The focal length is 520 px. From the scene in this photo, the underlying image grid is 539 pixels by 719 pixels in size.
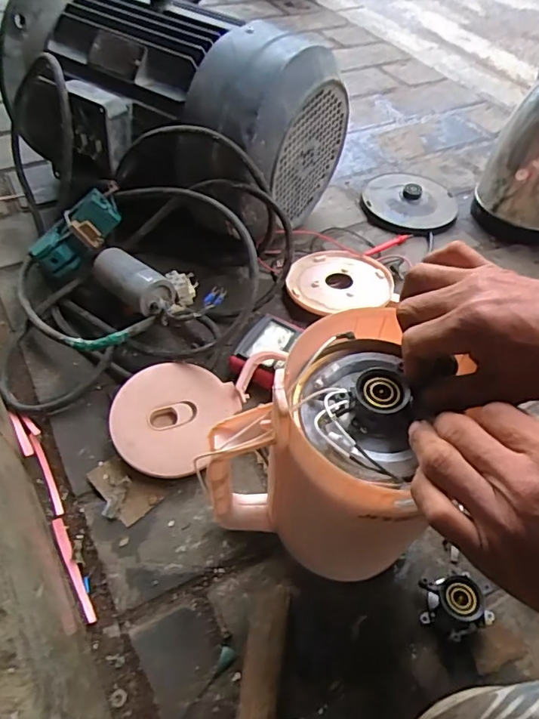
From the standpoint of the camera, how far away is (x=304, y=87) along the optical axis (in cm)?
61.0

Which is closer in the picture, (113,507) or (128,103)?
(113,507)

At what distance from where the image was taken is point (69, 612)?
442mm

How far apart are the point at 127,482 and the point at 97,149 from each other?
1.417 ft

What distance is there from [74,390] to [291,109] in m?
0.40

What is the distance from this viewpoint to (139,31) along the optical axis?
2.162 feet

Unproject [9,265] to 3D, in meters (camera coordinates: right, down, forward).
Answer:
(-0.365, -0.132, 0.735)

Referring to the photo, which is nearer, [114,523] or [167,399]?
[114,523]

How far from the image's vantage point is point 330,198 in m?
0.87

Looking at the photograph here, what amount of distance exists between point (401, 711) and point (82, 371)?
46.5cm

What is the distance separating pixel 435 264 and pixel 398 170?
2.124 ft

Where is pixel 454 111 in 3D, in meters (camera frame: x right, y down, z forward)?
(0.398, -0.532, 1.125)

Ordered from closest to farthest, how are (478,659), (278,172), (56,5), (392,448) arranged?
1. (392,448)
2. (478,659)
3. (278,172)
4. (56,5)

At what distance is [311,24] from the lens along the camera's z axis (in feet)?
4.83

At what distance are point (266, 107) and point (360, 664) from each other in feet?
1.84

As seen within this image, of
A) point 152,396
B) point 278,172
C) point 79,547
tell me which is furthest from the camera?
point 278,172

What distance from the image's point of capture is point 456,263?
0.35 m

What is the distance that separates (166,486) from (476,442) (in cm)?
33.7

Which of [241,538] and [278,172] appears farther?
[278,172]

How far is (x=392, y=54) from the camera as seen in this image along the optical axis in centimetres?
132.8

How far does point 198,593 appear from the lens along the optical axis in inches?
18.43

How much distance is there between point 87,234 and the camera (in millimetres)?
639

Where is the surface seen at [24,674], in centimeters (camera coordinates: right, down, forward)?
(-13.0, 16.7, 27.8)
